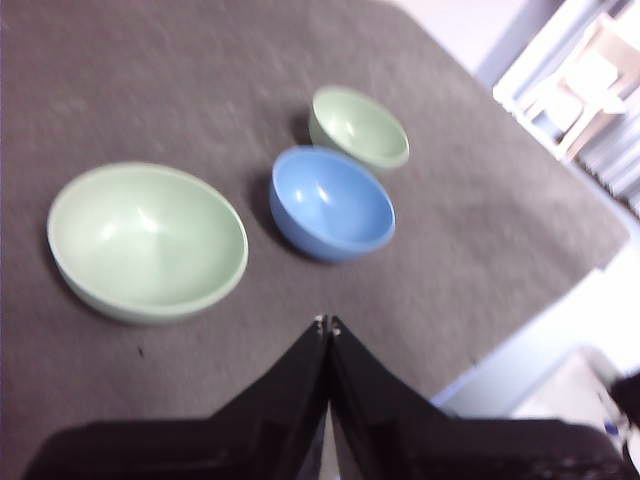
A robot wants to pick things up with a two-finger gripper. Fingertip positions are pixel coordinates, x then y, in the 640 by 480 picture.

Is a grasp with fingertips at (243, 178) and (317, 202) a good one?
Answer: Yes

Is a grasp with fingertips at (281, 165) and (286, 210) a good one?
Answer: No

